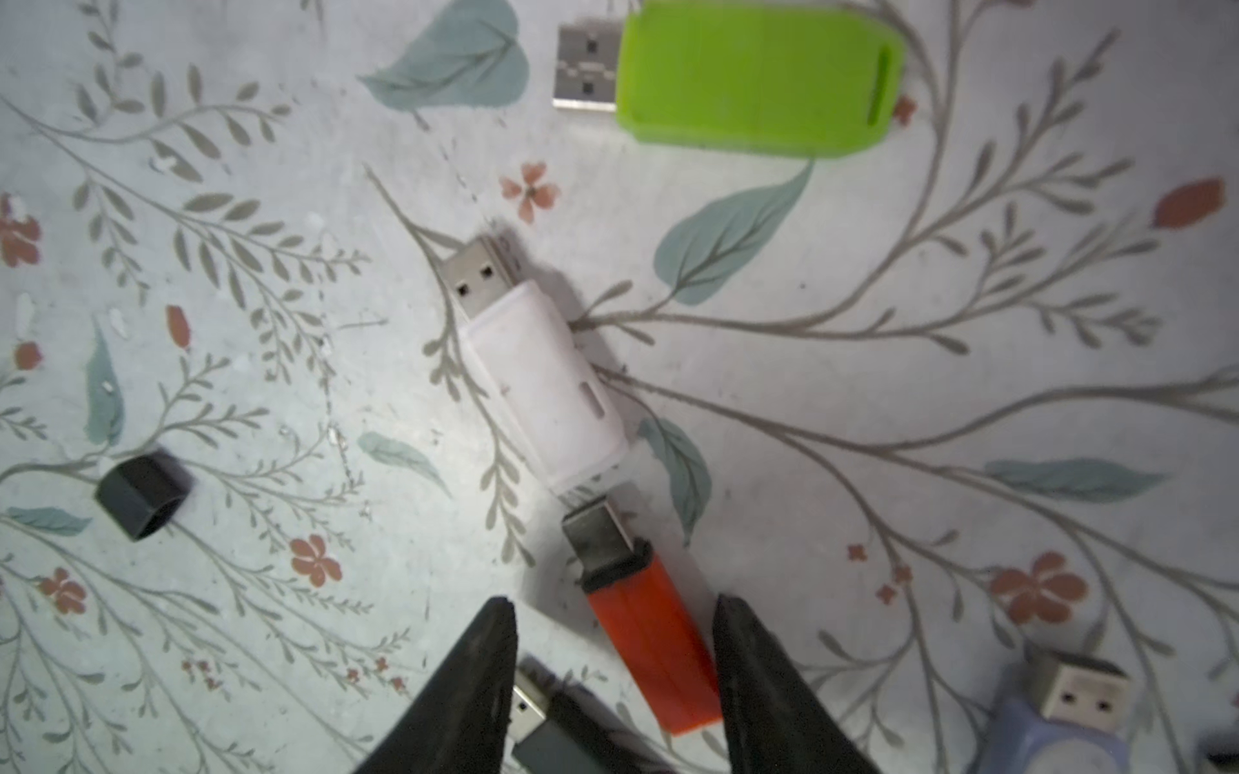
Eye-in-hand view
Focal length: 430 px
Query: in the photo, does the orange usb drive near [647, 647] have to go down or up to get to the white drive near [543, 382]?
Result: up
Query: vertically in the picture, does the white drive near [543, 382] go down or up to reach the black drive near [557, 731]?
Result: down
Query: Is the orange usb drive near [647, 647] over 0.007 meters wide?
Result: yes
